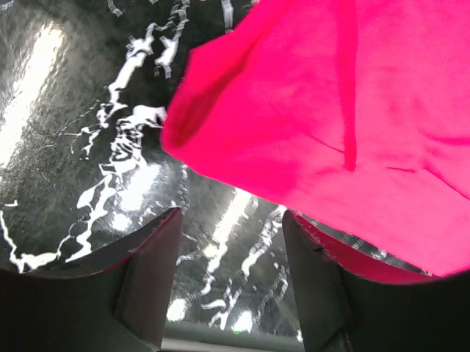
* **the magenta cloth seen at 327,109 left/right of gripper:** right
